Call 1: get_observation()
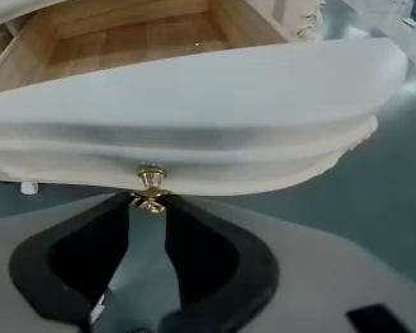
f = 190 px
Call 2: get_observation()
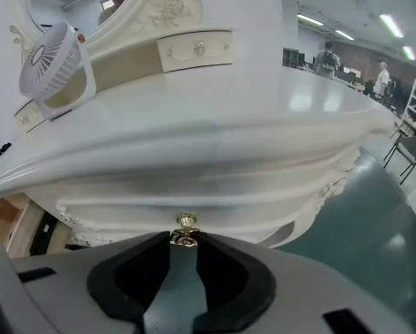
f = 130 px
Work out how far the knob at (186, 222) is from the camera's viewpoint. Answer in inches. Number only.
4.5
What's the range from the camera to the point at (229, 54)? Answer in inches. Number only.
10.3
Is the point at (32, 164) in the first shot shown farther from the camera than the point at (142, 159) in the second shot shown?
Yep
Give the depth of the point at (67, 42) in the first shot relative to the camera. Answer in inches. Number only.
8.8
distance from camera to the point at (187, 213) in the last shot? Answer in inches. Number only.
4.4
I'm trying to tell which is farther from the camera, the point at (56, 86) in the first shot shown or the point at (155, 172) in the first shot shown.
point at (155, 172) in the first shot shown
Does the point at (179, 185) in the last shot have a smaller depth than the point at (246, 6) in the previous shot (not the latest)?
Yep
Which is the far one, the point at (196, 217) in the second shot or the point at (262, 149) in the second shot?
point at (196, 217) in the second shot
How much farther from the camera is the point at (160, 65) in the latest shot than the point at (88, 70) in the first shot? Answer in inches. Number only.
1.8
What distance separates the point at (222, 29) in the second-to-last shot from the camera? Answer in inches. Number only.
9.3
